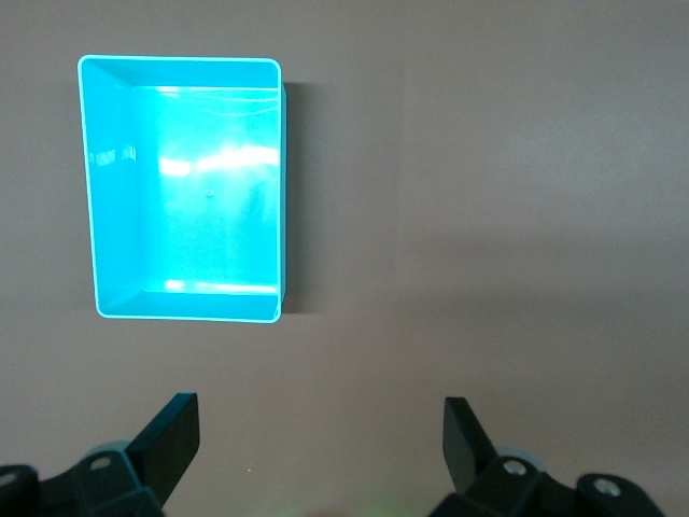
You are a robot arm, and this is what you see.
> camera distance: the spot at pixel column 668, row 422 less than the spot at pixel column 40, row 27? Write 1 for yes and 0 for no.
0
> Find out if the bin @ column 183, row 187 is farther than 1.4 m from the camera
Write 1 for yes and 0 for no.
0
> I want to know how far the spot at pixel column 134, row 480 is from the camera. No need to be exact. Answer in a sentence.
The distance from the camera to the spot at pixel column 134, row 480 comes out to 0.10 m.
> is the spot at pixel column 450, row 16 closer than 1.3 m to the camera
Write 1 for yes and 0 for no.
1
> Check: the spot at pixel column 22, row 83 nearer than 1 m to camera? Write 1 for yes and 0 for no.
1
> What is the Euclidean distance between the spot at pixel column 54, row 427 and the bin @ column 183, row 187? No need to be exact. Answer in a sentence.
The segment joining the spot at pixel column 54, row 427 and the bin @ column 183, row 187 has a length of 0.44 m.
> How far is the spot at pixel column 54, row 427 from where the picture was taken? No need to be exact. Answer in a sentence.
Relative to the camera, the spot at pixel column 54, row 427 sits at a depth of 0.66 m.
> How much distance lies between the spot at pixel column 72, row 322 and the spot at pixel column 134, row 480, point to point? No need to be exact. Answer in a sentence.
The actual distance between the spot at pixel column 72, row 322 and the spot at pixel column 134, row 480 is close to 0.65 m.
